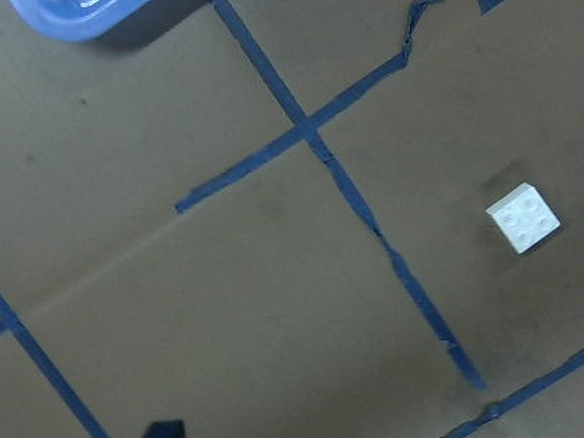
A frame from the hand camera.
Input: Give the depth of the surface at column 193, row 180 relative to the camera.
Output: Roughly 44.5cm.
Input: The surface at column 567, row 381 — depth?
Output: Roughly 45.5cm.
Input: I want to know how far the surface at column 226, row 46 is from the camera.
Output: Roughly 42.7cm.
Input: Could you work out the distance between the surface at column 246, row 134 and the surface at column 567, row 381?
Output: Roughly 27.9cm.
